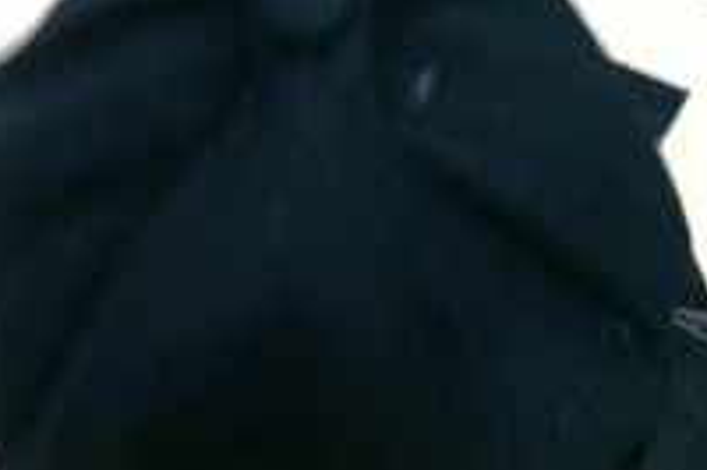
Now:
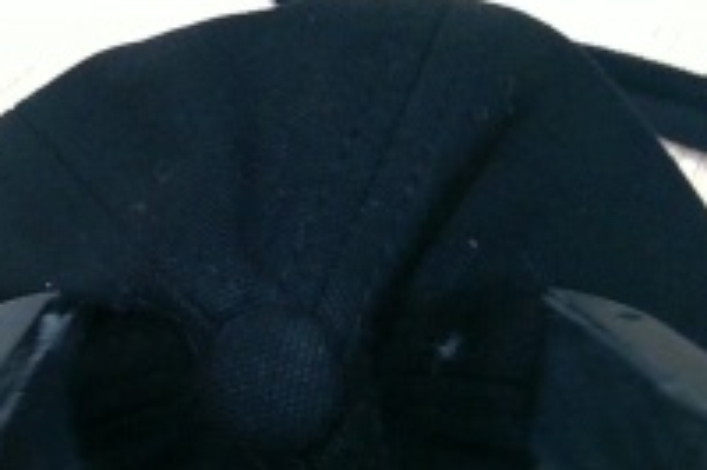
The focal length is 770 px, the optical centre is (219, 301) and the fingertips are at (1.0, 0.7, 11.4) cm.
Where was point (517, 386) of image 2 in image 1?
[475, 126]
